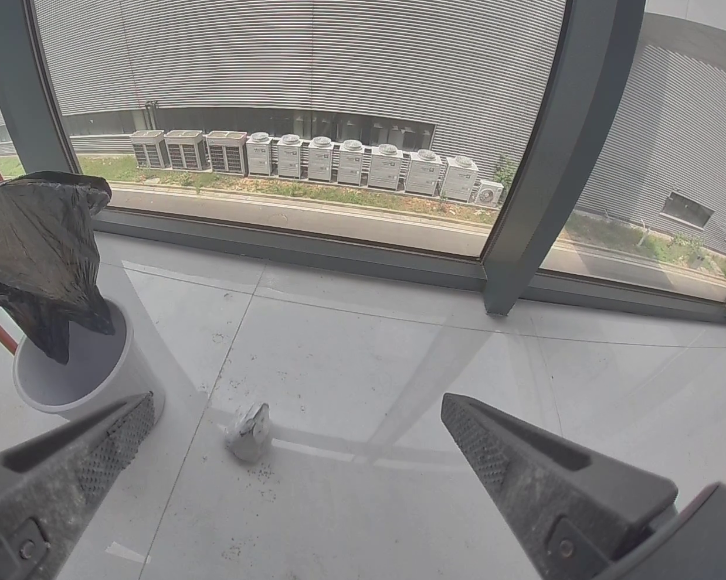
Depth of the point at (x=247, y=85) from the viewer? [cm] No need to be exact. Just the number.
58
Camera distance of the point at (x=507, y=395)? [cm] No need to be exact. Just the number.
70
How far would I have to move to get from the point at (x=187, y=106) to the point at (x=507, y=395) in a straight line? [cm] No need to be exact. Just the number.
107
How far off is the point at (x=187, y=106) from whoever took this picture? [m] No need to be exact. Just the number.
0.61
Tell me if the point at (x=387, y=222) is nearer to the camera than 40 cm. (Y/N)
N.
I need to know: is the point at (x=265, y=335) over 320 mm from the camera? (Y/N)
Y.
